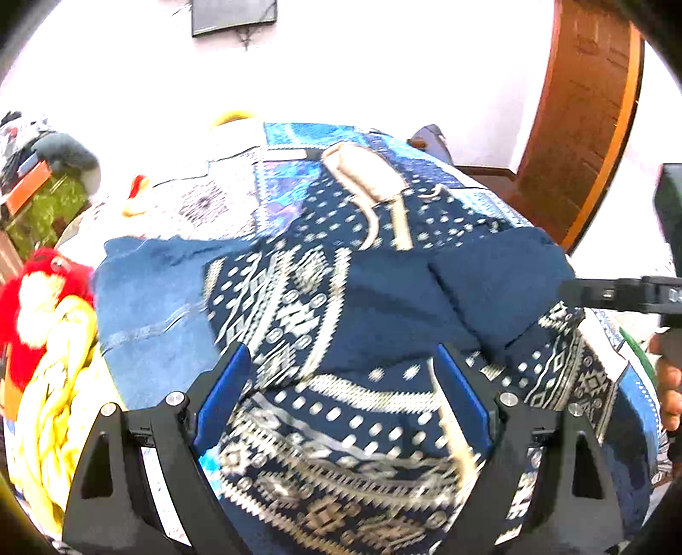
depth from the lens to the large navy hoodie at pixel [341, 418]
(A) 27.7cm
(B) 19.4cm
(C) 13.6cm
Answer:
(B)
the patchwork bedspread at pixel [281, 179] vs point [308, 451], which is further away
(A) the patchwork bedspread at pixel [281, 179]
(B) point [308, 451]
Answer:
(A)
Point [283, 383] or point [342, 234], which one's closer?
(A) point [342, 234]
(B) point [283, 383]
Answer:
(B)
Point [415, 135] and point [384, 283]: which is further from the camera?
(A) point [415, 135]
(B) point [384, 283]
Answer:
(A)
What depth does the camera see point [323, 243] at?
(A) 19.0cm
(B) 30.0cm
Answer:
(B)
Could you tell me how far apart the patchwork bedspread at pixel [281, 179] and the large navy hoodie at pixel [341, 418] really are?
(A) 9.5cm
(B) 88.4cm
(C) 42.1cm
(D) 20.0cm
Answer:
(C)
